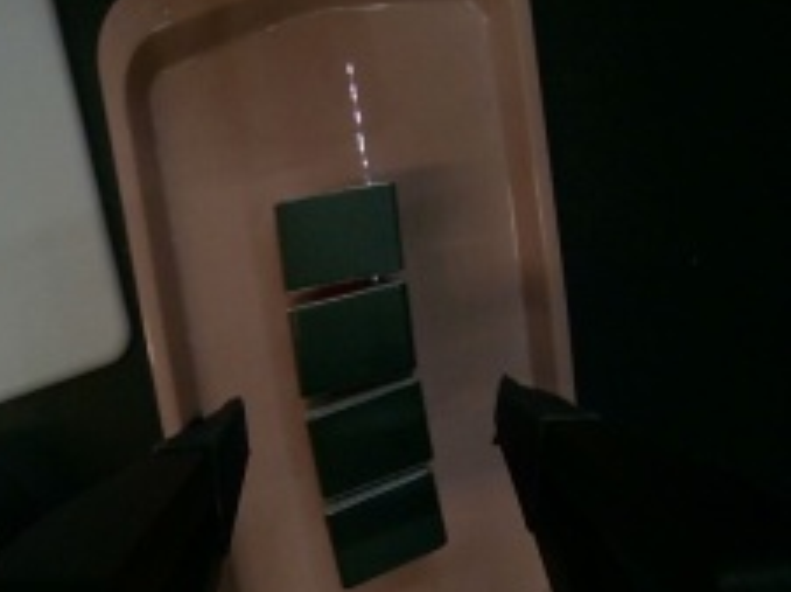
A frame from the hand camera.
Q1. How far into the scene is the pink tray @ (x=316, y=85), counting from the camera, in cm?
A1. That's 20.2 cm.

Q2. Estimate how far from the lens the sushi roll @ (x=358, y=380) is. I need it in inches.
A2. I'd say 6.9 in.

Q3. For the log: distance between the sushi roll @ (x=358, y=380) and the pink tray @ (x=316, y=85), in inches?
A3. About 3.4 in apart.

